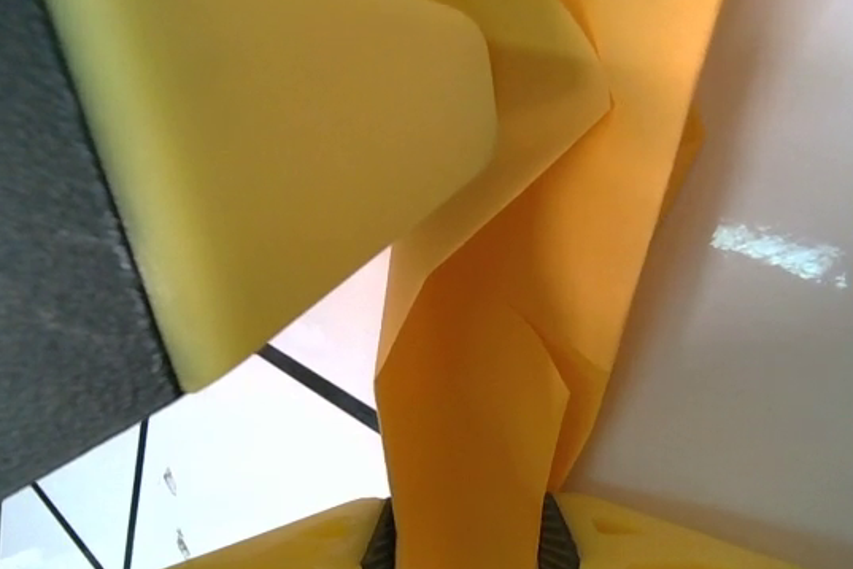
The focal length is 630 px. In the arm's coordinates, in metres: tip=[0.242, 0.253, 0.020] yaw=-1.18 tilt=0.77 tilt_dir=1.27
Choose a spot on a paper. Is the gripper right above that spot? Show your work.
Paper: pixel (490, 388)
Going straight down, the gripper lands at: (484, 522)
Offset right in the image ≈ 0.003 m
Offset up in the image ≈ 0.020 m
Image right, in the arm's axes = (cos(yaw), sin(yaw)) = (cos(-1.18), sin(-1.18)) = (0.381, -0.925)
Image up, in the arm's axes = (-sin(yaw), cos(yaw)) = (0.925, 0.381)
Move = offset right * image right + offset up * image up = 0.003 * (0.381, -0.925) + 0.020 * (0.925, 0.381) = (0.020, 0.005) m
Goal = tip + move = (0.242, 0.253) + (0.020, 0.005) = (0.262, 0.258) m
Distance to move = sqrt(0.020^2 + 0.005^2) = 0.021 m
Lined up (within 0.02 m)? 0.021 >= 0.02, so no
